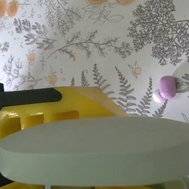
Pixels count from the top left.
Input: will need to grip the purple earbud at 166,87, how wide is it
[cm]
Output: Maybe 1.6 cm.
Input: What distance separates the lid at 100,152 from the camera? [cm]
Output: Roughly 6.0 cm.
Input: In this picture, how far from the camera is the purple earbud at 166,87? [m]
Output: Looks like 0.237 m.
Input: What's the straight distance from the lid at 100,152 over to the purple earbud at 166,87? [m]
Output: They're about 0.198 m apart.
